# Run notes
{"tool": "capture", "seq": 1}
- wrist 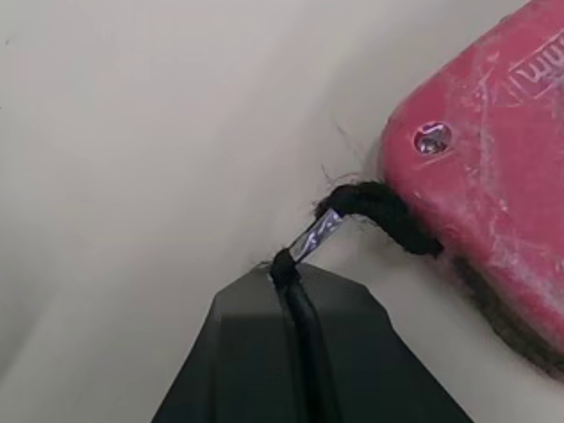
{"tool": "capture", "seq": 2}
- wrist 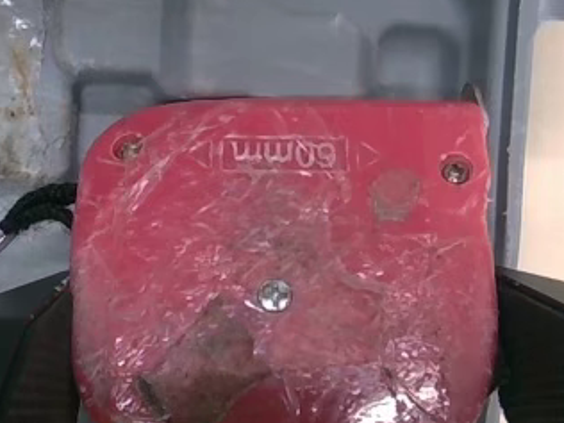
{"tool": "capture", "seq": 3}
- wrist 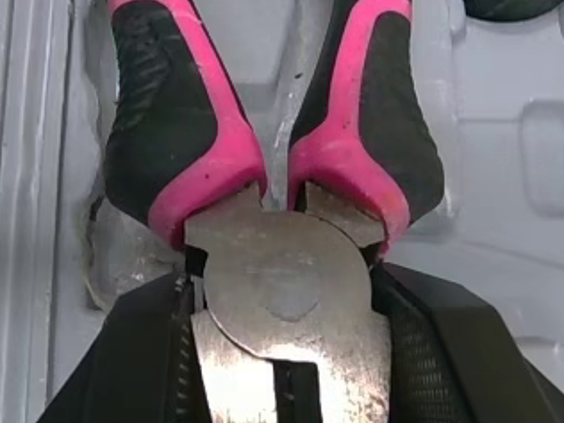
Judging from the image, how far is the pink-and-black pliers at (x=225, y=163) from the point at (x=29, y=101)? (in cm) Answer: Roughly 5 cm.
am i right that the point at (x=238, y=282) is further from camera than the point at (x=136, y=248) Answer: No.
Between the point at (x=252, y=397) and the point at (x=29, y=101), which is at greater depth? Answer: The point at (x=29, y=101).
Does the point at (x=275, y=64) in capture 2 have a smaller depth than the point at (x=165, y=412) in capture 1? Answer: No.
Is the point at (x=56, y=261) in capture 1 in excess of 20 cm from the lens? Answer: No.
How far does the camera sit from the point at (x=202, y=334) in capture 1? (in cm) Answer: Roughly 8 cm.
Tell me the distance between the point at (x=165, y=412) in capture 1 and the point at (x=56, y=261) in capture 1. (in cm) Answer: Roughly 5 cm.
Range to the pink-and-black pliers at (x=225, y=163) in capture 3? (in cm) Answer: Roughly 9 cm.
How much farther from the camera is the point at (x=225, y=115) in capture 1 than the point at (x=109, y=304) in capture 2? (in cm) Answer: 3 cm.
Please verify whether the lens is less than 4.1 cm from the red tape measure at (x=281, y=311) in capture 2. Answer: No.
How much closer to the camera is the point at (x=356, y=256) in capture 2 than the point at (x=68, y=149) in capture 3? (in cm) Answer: 4 cm.
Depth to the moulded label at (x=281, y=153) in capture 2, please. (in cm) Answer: Roughly 9 cm.
